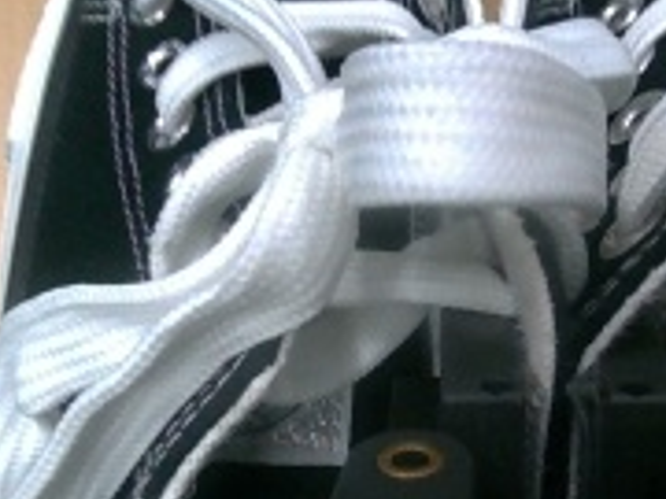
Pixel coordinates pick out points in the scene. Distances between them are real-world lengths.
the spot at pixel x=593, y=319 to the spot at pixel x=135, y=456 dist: 5.7 cm.
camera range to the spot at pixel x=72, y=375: 9.8 cm.
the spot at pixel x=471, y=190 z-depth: 7.9 cm.
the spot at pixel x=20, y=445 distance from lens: 10.2 cm.
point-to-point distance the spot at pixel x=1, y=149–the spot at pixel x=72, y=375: 25.5 cm.
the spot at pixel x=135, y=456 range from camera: 10.0 cm.
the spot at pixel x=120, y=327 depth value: 9.6 cm.
